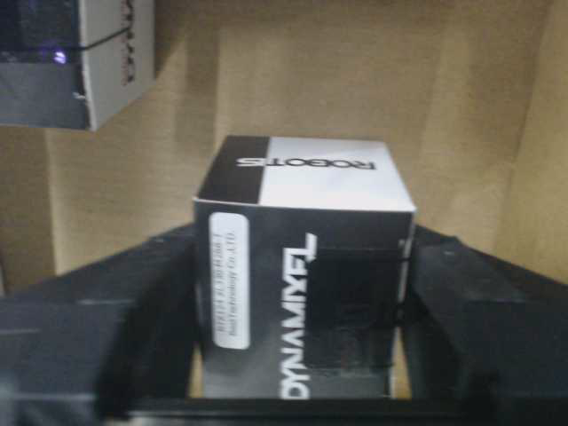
Can you tell how far the surface at x=426, y=209 is from the camera? In cm, please. ~17.9 cm
From this vantage point, how far off is the surface at x=192, y=85? In cm, please. ~16.6 cm
Ranking the surface at x=241, y=370 and the surface at x=183, y=202 by distance from the camera, which comes out farther? the surface at x=183, y=202
Please tell me the depth of the surface at x=373, y=265 as seen from the camera. In cm, please. ~12.4 cm
